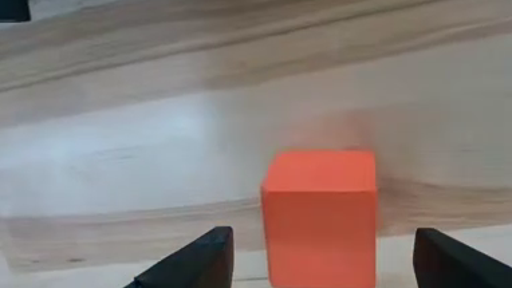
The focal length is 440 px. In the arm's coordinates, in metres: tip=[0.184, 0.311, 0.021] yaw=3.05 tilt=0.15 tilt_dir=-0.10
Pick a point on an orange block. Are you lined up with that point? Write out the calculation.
Orange block: pixel (318, 192)
Going straight down, the gripper lands at: (334, 238)
Gap right in the image ≈ -0.005 m
Gap up in the image ≈ 0.013 m
Image right, in the arm's axes = (cos(yaw), sin(yaw)) = (cos(3.05), sin(3.05)) = (-0.996, 0.091)
Image up, in the arm's axes = (-sin(yaw), cos(yaw)) = (-0.091, -0.996)
Move = gap right · image right + gap up · image up = -0.005 · (-0.996, 0.091) + 0.013 · (-0.091, -0.996) = (0.004, -0.013) m
New position = tip + move = (0.184, 0.311) + (0.004, -0.013) = (0.188, 0.298) m
Distance to move = √(0.004² + (-0.013)²) = 0.014 m
Lined up (within 0.02 m)? 0.014 < 0.02, so yes
